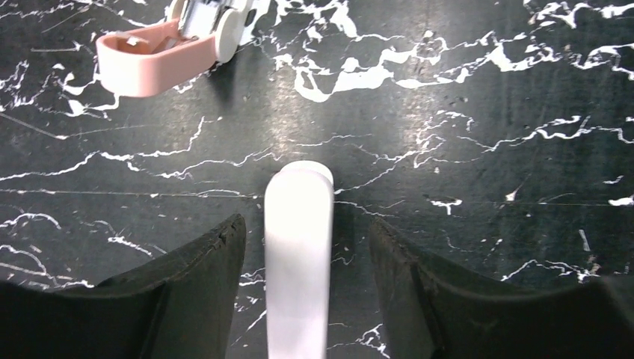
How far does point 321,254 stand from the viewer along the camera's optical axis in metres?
0.130

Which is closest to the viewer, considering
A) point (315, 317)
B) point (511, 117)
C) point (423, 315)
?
point (423, 315)

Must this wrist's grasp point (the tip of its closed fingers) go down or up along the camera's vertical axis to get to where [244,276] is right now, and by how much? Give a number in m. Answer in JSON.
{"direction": "down", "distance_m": 0.037}

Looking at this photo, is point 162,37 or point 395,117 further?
point 395,117

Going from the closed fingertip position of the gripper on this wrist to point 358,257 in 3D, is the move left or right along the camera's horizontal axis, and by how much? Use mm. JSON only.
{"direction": "right", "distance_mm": 29}

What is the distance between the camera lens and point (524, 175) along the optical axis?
0.173 m

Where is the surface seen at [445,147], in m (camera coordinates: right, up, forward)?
(0.073, 0.019, 0.174)

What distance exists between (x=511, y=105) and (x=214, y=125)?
161 millimetres

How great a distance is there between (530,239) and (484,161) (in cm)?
5.1

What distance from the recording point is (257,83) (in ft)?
0.576

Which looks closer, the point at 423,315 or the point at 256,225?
the point at 423,315

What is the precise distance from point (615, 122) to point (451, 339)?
18.2cm

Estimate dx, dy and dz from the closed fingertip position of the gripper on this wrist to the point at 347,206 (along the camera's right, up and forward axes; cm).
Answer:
(2.2, 0.4, 3.1)

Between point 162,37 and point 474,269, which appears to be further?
point 474,269

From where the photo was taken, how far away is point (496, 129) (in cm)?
17.2

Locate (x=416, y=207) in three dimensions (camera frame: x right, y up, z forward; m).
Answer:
(0.058, -0.014, 0.179)

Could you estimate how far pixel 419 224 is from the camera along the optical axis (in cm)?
18.0

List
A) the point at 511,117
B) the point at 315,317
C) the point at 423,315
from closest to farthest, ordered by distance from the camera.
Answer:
the point at 423,315 < the point at 315,317 < the point at 511,117

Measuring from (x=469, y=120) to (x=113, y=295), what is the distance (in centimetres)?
17.5

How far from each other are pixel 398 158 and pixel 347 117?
3.6 cm

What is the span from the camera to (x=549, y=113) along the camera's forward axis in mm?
169

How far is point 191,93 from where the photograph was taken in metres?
0.178

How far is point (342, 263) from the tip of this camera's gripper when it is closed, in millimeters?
49

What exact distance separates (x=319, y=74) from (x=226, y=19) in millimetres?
53

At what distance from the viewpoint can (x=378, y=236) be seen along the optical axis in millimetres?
122

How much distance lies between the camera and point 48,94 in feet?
0.599

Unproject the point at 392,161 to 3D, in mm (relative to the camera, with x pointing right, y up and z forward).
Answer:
(44, 11, 176)
